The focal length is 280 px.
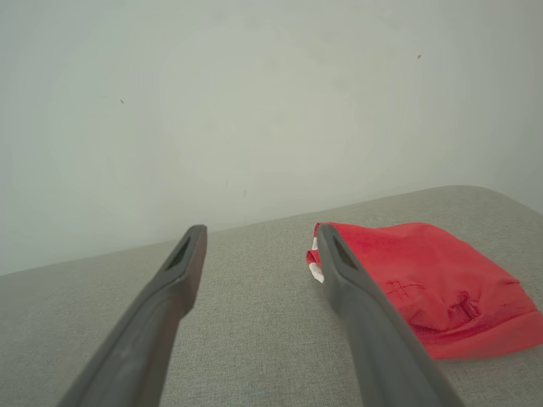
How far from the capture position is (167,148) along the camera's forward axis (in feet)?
1.83

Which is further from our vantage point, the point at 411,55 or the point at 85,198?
the point at 85,198

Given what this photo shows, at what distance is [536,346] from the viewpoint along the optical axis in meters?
0.21

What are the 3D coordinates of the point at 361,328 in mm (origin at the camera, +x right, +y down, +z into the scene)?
(23, 32, 71)

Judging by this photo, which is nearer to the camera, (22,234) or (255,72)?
(255,72)

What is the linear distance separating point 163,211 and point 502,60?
0.73 metres

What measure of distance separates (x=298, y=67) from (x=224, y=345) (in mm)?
456

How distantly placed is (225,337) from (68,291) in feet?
0.91

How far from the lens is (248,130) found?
0.54 m

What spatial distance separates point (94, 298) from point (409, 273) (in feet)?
1.25

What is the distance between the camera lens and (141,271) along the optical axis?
0.40m

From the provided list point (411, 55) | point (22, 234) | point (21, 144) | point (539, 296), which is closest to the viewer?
point (539, 296)

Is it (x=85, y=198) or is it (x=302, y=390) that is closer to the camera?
(x=302, y=390)

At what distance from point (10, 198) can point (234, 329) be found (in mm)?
663

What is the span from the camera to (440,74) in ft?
1.64

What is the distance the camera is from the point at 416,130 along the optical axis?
1.781ft

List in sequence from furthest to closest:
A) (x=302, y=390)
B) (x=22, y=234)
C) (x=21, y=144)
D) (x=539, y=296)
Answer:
(x=22, y=234) → (x=21, y=144) → (x=539, y=296) → (x=302, y=390)

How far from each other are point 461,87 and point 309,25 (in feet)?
1.01

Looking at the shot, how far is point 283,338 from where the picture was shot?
25.2 centimetres

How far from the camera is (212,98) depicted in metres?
0.52

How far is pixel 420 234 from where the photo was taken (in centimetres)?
28.1

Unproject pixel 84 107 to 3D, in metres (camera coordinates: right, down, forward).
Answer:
(-0.362, -0.186, 0.524)

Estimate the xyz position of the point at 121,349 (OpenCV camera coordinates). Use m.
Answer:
(-0.033, 0.032, 0.060)
